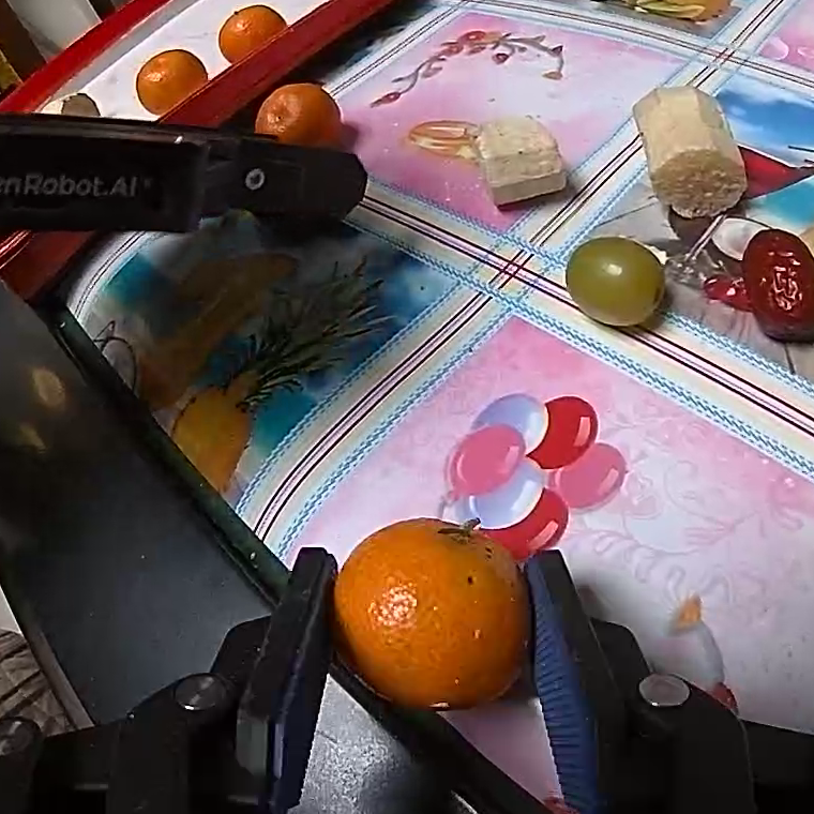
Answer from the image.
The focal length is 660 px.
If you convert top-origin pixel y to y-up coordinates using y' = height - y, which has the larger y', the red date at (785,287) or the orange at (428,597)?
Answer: the red date
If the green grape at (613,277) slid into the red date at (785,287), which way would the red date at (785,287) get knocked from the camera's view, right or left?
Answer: right
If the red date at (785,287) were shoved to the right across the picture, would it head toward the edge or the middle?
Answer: the edge
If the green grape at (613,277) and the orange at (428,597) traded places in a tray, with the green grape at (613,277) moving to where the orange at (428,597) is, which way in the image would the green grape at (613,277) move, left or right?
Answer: left
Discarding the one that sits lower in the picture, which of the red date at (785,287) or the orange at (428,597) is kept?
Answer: the red date
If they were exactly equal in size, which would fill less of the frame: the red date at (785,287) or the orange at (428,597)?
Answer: the red date
